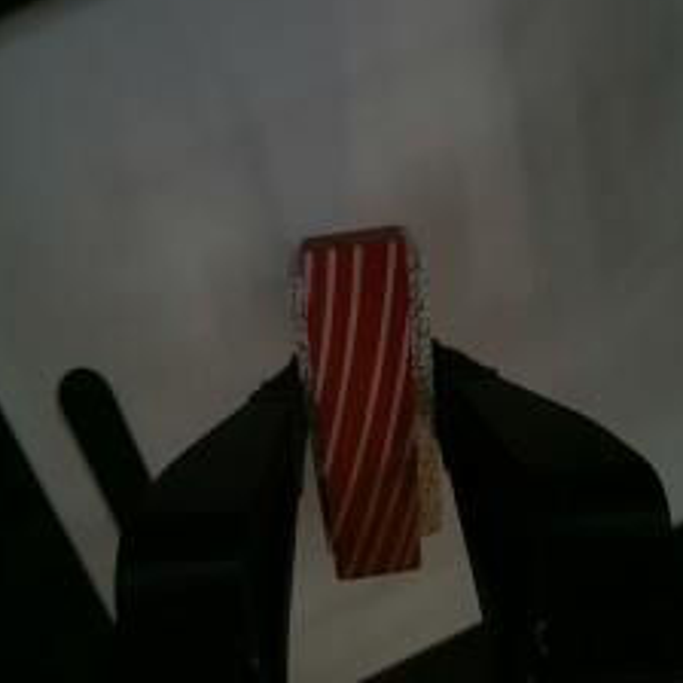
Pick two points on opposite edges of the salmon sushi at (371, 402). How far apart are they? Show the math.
True span ≈ 2.9 cm
Edge pixels: (309, 409), (430, 396)
Span in pixels = sqrt((430 - 309)^2 + (409 - 396)^2) = 122 px
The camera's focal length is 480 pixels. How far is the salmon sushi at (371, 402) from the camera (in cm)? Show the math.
Distance = focal length * true span / span in pixels = 480 * 2.9 / 122 = 11.4 cm
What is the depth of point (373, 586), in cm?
24.6
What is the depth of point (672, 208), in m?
0.207
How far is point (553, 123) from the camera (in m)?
0.191
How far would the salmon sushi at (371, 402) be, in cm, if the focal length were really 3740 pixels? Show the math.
Distance = focal length * true span / span in pixels = 3740 * 2.9 / 122 = 88.9 cm
